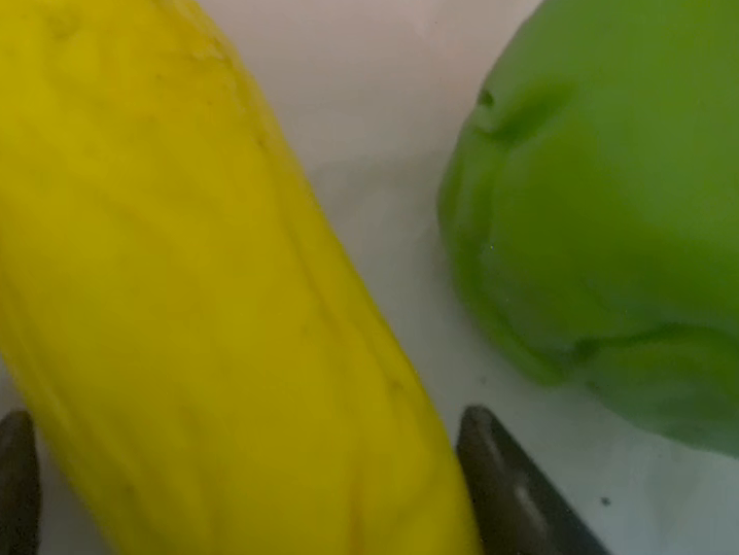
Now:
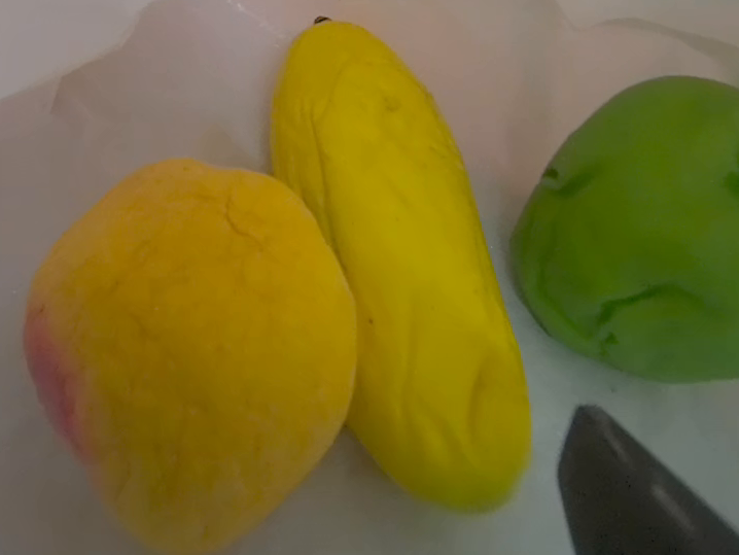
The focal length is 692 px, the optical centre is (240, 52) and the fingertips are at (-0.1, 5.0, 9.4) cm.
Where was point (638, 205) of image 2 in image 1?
[635, 173]
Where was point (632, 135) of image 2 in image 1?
[624, 24]
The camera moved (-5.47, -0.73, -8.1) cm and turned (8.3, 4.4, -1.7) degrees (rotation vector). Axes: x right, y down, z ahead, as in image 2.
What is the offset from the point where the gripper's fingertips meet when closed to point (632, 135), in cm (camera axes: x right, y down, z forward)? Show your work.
Match in image 1: (624, 24)
Lens distortion: small
Corrected for the turn = (624, 24) rotated by (-8.3, -4.4, 1.7) degrees = (558, 134)
Parallax in x = 558 - 632 = -74 px
Pixels from centre = 558 - 240 = 318 px
Depth = (focal length * move right - pixels from centre * move ahead) / parallax = (692 * (-5.47) - 318 * (-8.1)) / (-74) = (-3785.24 - (-2575.8)) / (-74) = -1209.44 / (-74) = 16.3 cm
Right of the camera = (x - centre x) * depth / focal length = (632 - 240) * 16.3 / 692 = 9.2 cm
Down from the camera = (y - centre y) * depth / focal length = (135 - 52) * 16.3 / 692 = 2.0 cm
Offset = (right, down, depth) - fingertips = (9.2, 2.0, 16.3) - (-0.1, 5.0, 9.4) = (9.3, -3.0, 6.9) cm
Would the fingertips close on that exact spot? no
